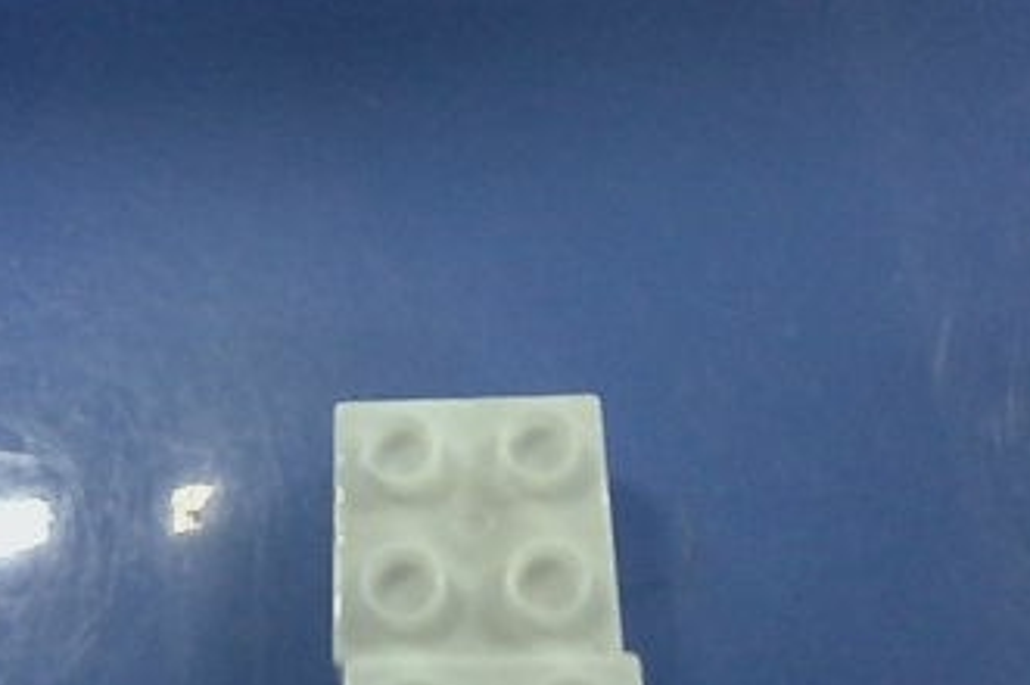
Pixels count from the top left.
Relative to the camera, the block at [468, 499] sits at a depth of 17 centimeters.
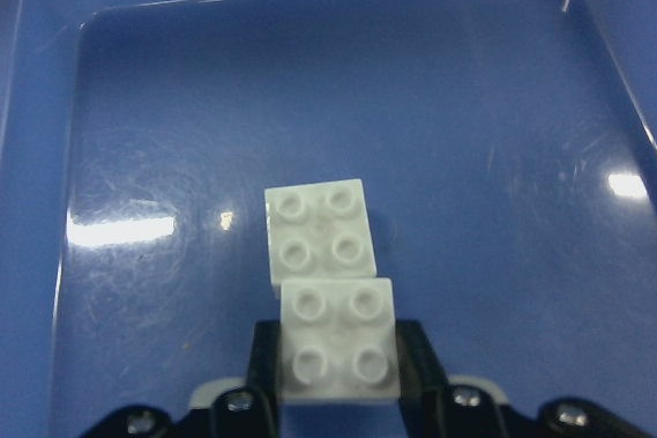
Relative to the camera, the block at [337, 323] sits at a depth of 15 centimeters.
